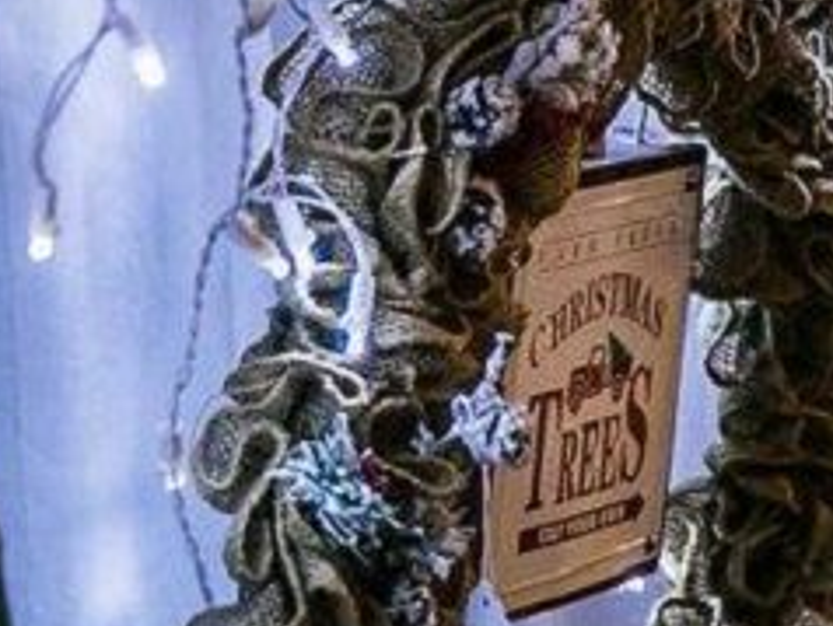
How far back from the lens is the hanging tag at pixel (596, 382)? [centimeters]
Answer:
233.3 centimeters
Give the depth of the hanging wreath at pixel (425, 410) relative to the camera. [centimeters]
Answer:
216.7 centimeters
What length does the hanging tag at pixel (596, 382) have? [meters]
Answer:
0.220 meters
